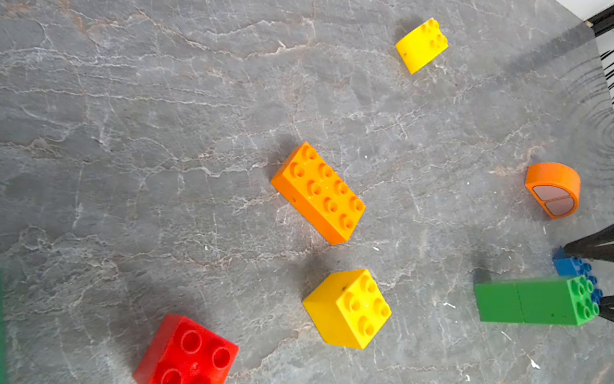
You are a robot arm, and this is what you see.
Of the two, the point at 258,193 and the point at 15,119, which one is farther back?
point at 258,193

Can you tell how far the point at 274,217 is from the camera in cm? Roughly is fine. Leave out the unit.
23

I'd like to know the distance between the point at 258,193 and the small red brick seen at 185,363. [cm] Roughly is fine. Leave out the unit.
11

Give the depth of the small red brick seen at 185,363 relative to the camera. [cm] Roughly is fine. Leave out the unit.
15

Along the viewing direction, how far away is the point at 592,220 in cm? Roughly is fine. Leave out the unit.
51

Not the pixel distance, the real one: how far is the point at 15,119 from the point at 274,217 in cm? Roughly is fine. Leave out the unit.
15

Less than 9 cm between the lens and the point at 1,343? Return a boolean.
false

